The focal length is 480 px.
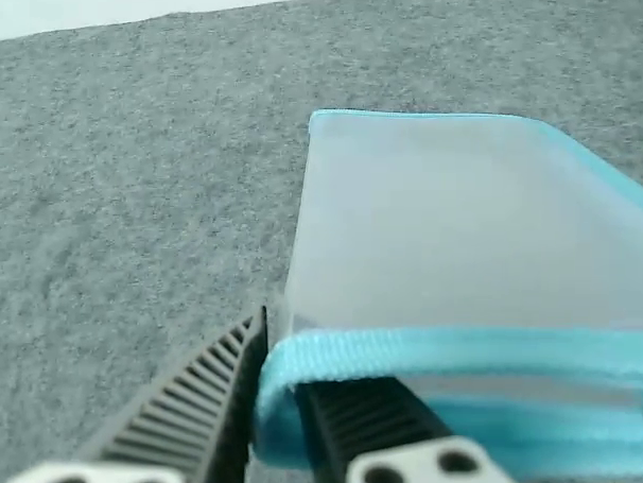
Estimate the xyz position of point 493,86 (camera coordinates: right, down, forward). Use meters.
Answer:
(0.109, -0.098, 0.304)

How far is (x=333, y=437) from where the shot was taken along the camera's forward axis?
8.2 cm

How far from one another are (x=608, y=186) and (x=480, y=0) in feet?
0.663

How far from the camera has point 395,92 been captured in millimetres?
309

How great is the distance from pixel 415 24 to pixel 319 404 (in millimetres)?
331

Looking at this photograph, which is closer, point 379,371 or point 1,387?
point 379,371

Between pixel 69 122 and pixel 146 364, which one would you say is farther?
pixel 69 122

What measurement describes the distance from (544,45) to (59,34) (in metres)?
0.371

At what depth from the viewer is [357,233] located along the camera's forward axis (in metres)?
0.213

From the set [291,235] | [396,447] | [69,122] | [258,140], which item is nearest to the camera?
[396,447]

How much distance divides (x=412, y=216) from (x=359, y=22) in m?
0.210

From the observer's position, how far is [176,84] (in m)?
0.336

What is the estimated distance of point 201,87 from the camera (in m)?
0.331

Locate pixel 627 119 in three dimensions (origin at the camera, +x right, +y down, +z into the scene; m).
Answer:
(0.175, -0.070, 0.275)

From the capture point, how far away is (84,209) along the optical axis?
0.891 feet

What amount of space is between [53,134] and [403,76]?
0.234 meters

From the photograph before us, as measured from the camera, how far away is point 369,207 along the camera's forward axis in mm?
223

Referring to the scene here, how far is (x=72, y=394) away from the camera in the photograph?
8.12 inches

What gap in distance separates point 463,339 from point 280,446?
4.8 centimetres

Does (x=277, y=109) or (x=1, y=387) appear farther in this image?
(x=277, y=109)

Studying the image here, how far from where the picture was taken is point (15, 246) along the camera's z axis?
0.851ft

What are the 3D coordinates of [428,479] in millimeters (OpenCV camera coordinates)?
(15, 34, 69)

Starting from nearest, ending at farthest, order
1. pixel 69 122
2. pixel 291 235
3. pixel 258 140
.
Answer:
pixel 291 235 → pixel 258 140 → pixel 69 122
